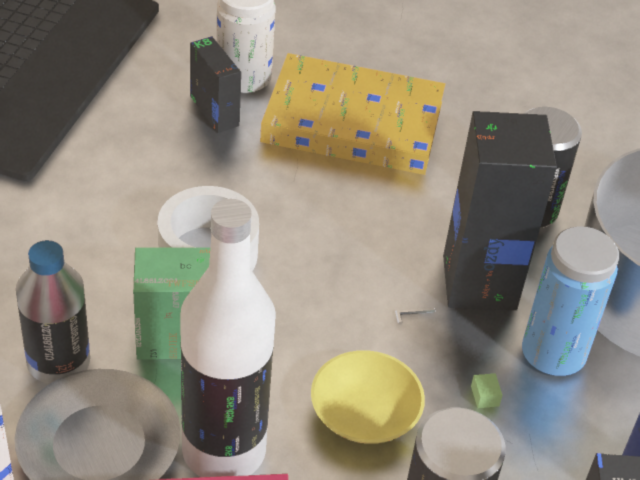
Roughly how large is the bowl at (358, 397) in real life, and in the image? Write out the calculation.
Real size ~ 10.4 cm
Endpoints: (311, 397), (423, 397)
Apparent size = 423 - 311 = 112 px
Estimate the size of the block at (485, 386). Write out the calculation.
Real size ~ 3.1 cm
Endpoints: (482, 375), (491, 406)
Apparent size = sqrt((491 - 482)**2 + (406 - 375)**2) = 32 px
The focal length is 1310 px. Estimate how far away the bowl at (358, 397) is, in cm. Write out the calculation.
Distance from the camera = focal length * real size / apparent size = 1310 * 10.4 / 112 = 121.6 cm
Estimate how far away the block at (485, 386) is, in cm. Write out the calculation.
Distance from the camera = focal length * real size / apparent size = 1310 * 3.1 / 32 = 126.9 cm
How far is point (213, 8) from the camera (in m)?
1.630
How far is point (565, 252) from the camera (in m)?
1.170
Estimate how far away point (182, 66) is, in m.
1.547
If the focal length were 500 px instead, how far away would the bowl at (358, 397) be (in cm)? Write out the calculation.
Distance from the camera = focal length * real size / apparent size = 500 * 10.4 / 112 = 46.4 cm
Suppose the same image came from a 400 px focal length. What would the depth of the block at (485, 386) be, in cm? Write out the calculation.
Distance from the camera = focal length * real size / apparent size = 400 * 3.1 / 32 = 38.8 cm
